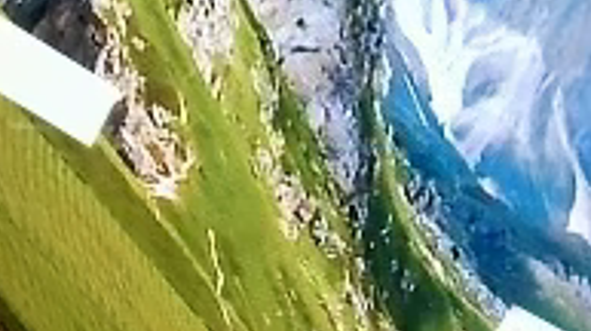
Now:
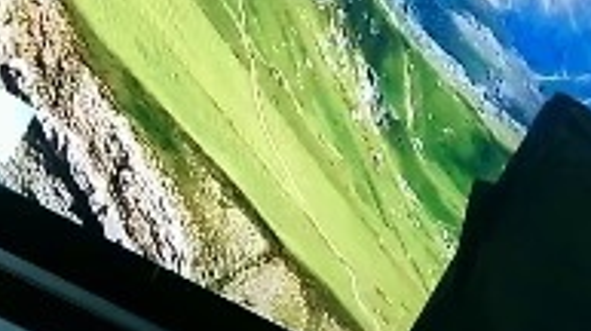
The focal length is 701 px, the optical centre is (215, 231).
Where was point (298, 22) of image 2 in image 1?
[298, 280]
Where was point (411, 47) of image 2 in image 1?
[464, 308]
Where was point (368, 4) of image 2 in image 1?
[400, 249]
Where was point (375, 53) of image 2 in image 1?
[409, 317]
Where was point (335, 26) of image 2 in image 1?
[351, 281]
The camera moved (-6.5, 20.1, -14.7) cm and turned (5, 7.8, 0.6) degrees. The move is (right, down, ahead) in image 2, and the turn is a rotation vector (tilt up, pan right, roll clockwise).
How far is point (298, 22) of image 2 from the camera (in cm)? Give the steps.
In image 1: (298, 280)
Lens distortion: small
Without the rotation = (298, 280) rotated by (-5, -7.8, -0.6) degrees = (203, 341)
Parallax in y = 341 - 22 = 319 px
Pixels from centre = 341 - 231 = 110 px
Depth = (focal length * move down - pixels from centre * move ahead) / parallax = (701 * 20.1 - 110 * (-14.7)) / 319 = (14090.1 - (-1617)) / 319 = 15707.1 / 319 = 49.2 cm
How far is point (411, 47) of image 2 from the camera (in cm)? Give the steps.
In image 1: (464, 308)
Lens distortion: small
Without the rotation = (464, 308) rotated by (-5, -7.8, -0.6) degrees = (364, 365)
Parallax in y = 365 - 47 = 318 px
Pixels from centre = 365 - 231 = 134 px
Depth = (focal length * move down - pixels from centre * move ahead) / parallax = (701 * 20.1 - 134 * (-14.7)) / 318 = (14090.1 - (-1969.8)) / 318 = 16059.9 / 318 = 50.5 cm
